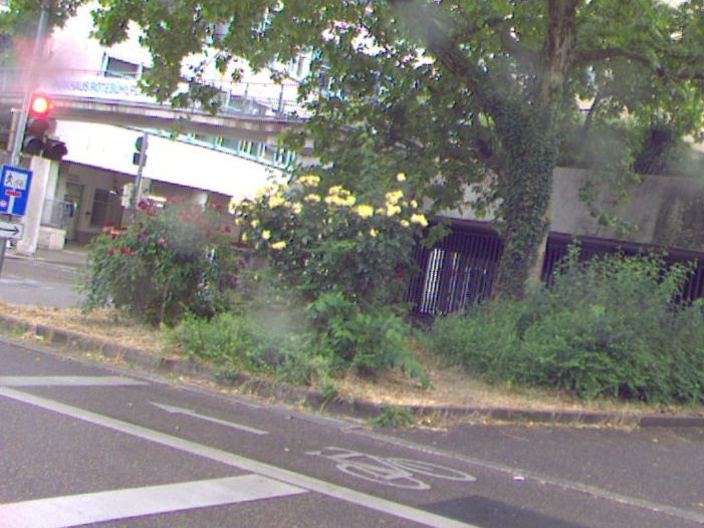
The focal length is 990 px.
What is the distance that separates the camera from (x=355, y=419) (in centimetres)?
959

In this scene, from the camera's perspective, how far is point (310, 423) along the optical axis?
366 inches

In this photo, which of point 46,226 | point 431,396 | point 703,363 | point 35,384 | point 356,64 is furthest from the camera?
point 46,226

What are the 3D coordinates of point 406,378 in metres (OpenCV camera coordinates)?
(0.70, 1.39, 12.39)

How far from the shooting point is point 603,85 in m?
22.0

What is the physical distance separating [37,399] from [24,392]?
399 mm

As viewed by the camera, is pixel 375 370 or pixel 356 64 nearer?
pixel 375 370

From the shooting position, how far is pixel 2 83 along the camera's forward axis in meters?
36.8

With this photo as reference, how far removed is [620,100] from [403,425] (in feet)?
46.2

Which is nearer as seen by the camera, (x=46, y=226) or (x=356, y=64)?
(x=356, y=64)

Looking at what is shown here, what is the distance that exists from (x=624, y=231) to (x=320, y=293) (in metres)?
8.10

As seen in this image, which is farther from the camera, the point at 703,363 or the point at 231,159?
the point at 231,159

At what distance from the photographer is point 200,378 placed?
11197mm

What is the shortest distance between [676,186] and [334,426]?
14.2m

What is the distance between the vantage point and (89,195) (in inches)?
2100

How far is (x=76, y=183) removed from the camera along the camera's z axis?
172 ft

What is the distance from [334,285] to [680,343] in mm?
5278

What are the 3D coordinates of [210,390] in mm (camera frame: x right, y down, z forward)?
(-1419, 1274, 10638)

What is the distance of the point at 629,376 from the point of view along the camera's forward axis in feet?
40.6

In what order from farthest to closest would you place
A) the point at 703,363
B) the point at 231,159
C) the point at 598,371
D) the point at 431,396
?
the point at 231,159 → the point at 703,363 → the point at 598,371 → the point at 431,396

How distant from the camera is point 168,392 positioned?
1020cm

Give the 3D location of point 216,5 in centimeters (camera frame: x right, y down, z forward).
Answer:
(-160, -303, 1259)

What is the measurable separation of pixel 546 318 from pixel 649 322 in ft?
5.93
